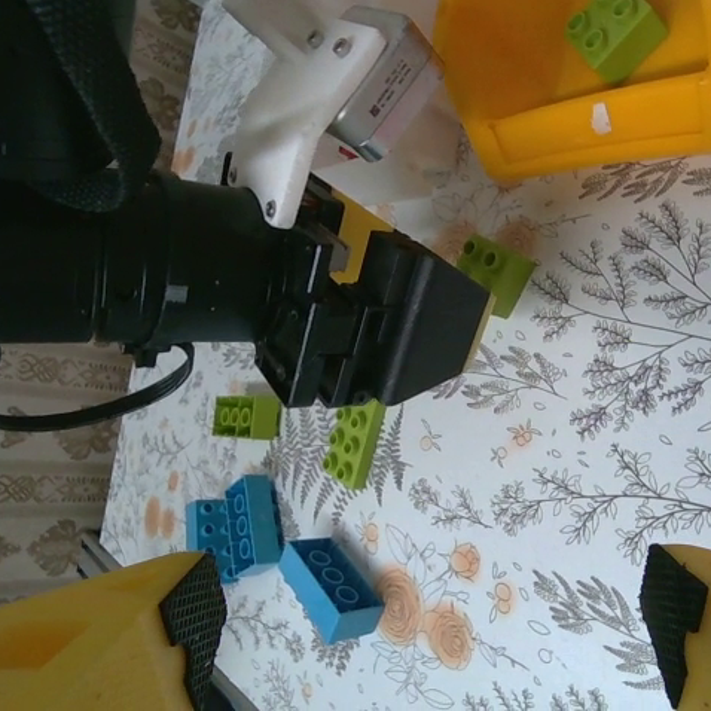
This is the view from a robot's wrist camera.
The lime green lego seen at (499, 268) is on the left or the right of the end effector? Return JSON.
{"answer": "right"}
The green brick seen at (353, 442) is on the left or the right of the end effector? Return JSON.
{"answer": "left"}
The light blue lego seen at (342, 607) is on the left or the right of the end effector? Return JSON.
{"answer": "left"}
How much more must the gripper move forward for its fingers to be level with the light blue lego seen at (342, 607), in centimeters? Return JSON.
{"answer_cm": 15.5}
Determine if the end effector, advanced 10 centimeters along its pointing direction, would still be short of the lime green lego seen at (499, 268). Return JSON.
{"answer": true}
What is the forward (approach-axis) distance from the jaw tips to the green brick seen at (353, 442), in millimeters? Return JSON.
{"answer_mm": 221}
